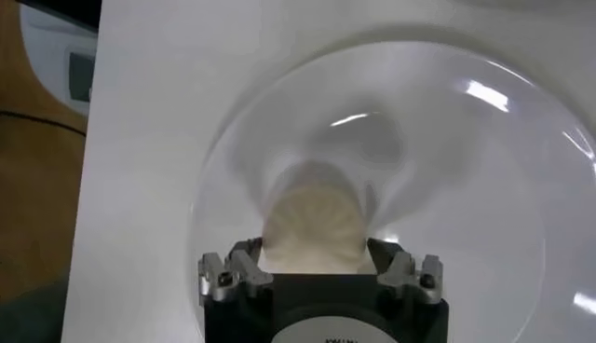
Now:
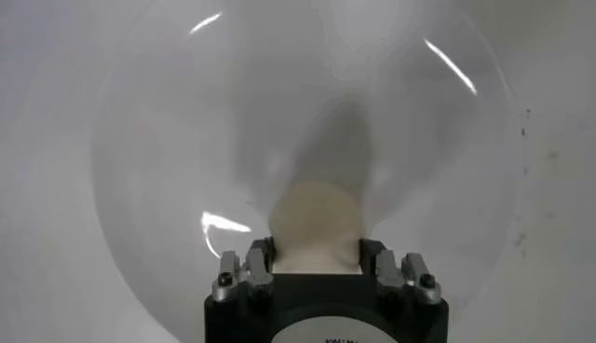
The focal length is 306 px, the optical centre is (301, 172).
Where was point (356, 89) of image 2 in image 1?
[447, 182]
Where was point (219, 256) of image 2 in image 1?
hidden
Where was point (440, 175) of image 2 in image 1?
[529, 275]
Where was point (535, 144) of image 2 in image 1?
out of view
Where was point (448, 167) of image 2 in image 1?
[539, 268]
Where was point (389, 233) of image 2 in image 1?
[468, 326]
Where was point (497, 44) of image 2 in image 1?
out of view
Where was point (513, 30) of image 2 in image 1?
out of view
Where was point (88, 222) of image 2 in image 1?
[177, 284]
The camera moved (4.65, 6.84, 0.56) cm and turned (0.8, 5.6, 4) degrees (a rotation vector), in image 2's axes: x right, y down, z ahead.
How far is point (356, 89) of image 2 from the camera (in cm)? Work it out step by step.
In image 1: (447, 182)
Lens distortion: small
Without the rotation = (447, 182) rotated by (-0.8, -5.6, -4) degrees = (412, 177)
Disparity in y = 177 − 89 = 88 px
Pixels from centre = 177 − 172 = 5 px
Depth = (focal length × move down − pixels from centre × move ahead) / disparity = (306 × 6.84 − 5 × 0.56) / 88 = (2093.04 − 2.8) / 88 = 2090.24 / 88 = 23.8 cm
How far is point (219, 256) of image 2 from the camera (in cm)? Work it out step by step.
In image 1: hidden, so can't triangulate
Depth by eye ≈ 24.4 cm
